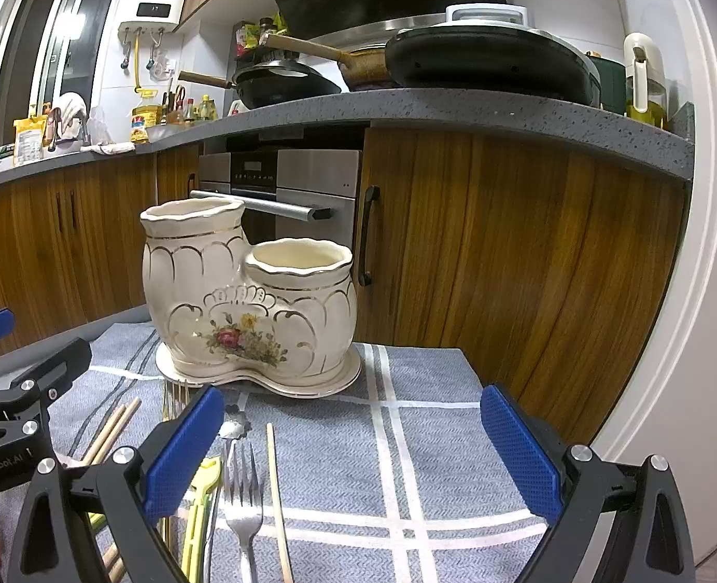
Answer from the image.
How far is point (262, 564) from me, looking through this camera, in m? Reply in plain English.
Around 0.121 m.
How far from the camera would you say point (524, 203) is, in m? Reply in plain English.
Estimated at 0.321 m.
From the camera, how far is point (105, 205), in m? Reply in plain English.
The depth is 0.922 m.
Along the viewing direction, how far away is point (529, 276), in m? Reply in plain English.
I'd estimate 0.340 m.
